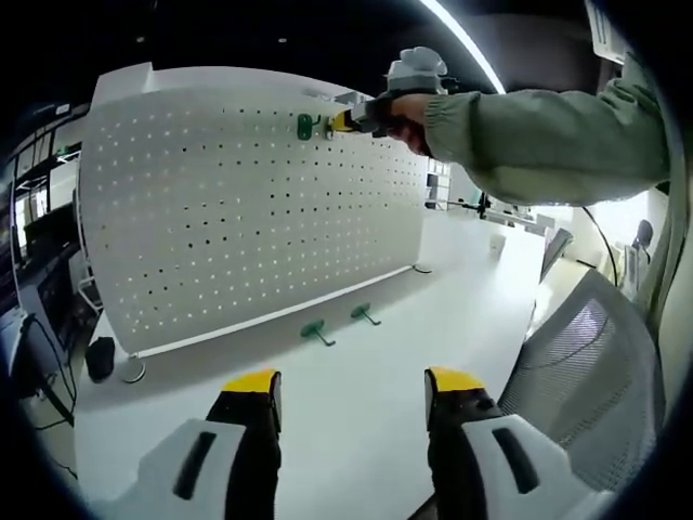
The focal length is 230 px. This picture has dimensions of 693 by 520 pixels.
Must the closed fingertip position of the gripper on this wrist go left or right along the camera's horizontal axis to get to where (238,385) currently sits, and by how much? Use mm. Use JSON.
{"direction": "left", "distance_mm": 49}

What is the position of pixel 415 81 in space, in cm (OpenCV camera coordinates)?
(7.8, -22.1, 20.3)

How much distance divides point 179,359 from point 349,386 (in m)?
0.25

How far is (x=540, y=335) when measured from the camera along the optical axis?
0.28 meters

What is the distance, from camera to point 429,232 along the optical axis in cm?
107.8

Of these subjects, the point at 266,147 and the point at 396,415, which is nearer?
the point at 396,415

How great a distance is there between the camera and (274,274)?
0.36 meters

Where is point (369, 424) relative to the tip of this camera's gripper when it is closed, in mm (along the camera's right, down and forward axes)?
(23, 120, 78)

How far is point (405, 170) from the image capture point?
494 millimetres

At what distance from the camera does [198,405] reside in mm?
188

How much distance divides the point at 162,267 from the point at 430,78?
41.7cm

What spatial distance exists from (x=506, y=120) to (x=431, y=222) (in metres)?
1.27

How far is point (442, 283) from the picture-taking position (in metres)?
0.54

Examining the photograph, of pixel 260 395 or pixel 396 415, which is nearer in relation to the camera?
pixel 260 395

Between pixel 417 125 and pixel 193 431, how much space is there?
32.4cm

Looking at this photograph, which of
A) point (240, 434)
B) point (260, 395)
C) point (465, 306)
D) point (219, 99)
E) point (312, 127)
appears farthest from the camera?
point (465, 306)

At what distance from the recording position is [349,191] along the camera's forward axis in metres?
0.41

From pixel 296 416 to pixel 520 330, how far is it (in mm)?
414

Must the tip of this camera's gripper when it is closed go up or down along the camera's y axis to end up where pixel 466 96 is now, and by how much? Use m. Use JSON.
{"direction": "up", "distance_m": 0.218}

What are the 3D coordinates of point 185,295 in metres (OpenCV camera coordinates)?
(-0.236, 0.043, 0.265)

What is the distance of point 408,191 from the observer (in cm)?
52.5

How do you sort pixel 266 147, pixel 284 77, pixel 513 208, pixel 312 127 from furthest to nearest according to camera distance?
pixel 513 208
pixel 284 77
pixel 312 127
pixel 266 147

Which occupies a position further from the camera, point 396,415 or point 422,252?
point 422,252

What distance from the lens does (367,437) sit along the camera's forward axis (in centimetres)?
18.6

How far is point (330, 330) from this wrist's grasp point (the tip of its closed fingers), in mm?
242

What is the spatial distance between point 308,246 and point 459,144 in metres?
0.28

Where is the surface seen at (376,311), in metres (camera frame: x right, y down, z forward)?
(0.047, 0.086, 0.418)
